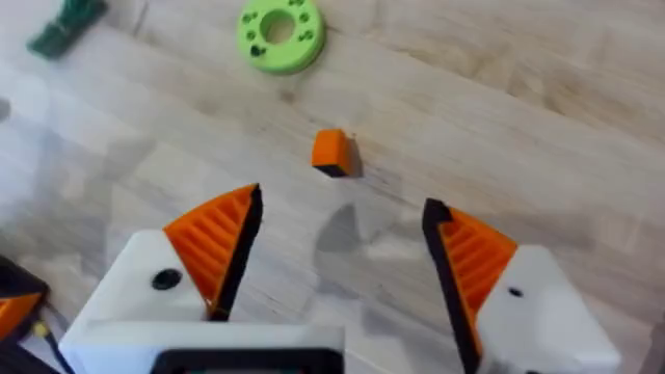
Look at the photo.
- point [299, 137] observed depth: 38.4 cm
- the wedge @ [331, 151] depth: 29.4 cm
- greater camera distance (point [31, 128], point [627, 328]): point [31, 128]
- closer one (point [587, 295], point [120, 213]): point [587, 295]
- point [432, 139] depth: 36.2 cm
